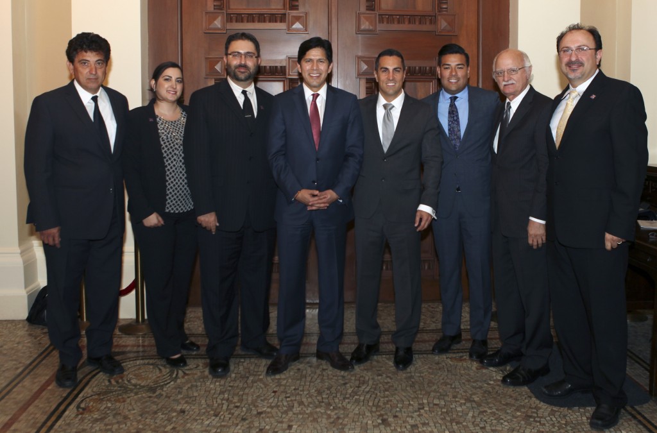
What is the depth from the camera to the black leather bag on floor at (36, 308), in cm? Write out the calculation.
Edge pixels: (44, 286), (43, 326)
Real span across the view ≈ 28.4 cm
Span in pixels = sqrt((44 - 43)^2 + (326 - 286)^2) = 40 px
Focal length ≈ 630 px
Depth = focal length * real span / span in pixels = 630 * 28.4 / 40 = 447.3 cm
